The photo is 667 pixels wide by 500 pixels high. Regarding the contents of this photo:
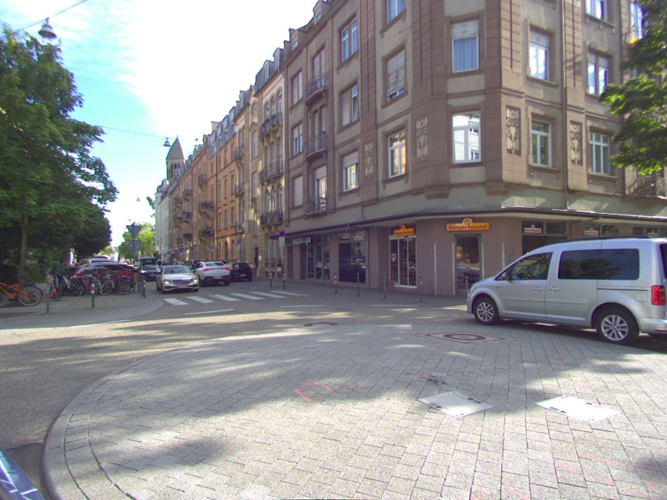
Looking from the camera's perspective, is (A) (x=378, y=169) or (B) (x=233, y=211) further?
(B) (x=233, y=211)

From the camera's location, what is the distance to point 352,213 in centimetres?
2219

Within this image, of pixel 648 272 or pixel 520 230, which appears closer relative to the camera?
pixel 648 272

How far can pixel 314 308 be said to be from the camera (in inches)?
502

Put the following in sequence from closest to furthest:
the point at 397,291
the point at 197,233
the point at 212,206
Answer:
the point at 397,291
the point at 212,206
the point at 197,233

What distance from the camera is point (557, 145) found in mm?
17601

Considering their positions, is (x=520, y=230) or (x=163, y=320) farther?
(x=520, y=230)

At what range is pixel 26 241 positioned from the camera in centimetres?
1780

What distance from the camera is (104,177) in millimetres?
15997

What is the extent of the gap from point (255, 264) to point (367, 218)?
21.3m

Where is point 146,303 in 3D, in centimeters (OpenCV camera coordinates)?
(-721, 200, 1588)

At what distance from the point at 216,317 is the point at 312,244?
50.0 ft

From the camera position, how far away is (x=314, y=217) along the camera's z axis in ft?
85.7

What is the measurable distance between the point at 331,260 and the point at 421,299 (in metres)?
10.1

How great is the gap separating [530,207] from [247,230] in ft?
90.6

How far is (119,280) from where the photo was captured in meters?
20.4

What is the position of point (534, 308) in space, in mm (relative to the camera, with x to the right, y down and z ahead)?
(4016, 1148, 8392)

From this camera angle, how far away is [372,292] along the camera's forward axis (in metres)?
18.0

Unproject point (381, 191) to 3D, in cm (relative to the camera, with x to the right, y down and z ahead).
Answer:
(226, -268, 1985)

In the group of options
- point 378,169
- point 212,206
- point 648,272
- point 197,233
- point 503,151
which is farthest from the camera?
point 197,233

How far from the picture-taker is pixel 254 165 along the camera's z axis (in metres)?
36.6

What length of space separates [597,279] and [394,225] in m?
12.7

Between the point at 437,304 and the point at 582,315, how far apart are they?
6409mm
